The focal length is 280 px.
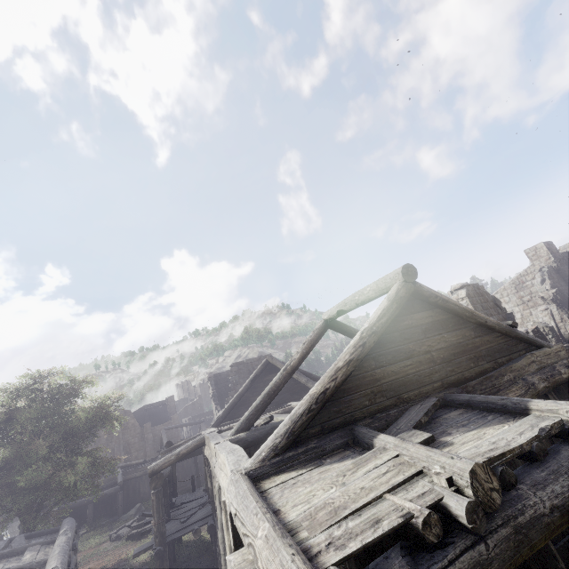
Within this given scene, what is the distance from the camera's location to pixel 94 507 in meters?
26.7

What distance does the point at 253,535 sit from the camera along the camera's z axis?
9.71 feet

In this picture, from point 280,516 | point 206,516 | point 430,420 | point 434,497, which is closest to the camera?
point 434,497

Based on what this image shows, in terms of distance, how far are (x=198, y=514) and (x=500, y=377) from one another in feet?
42.6

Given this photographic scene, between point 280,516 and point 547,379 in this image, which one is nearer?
point 280,516

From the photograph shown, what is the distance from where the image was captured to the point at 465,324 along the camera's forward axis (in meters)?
6.93

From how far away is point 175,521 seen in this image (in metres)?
12.5

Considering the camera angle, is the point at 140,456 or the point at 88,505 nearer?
the point at 88,505

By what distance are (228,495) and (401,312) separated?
4811mm

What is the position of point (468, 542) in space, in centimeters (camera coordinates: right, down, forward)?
(178, 249, 274)

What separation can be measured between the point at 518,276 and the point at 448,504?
25.5 metres

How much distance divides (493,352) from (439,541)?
5.50 metres

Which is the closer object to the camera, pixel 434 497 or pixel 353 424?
pixel 434 497

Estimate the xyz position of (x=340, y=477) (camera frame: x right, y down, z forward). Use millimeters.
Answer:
(742, 2581, 3797)

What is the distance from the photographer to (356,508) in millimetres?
3131

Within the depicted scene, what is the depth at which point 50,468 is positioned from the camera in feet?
44.7

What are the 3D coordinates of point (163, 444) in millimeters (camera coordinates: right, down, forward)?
(-15729, 20685, 36875)

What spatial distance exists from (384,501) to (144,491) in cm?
3499

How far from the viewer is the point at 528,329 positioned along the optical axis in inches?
539

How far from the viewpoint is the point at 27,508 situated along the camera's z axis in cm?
1420

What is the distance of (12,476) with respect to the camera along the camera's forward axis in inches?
555

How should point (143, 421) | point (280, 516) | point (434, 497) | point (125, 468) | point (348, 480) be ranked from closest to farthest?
point (434, 497)
point (280, 516)
point (348, 480)
point (125, 468)
point (143, 421)

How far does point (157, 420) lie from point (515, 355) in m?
72.4
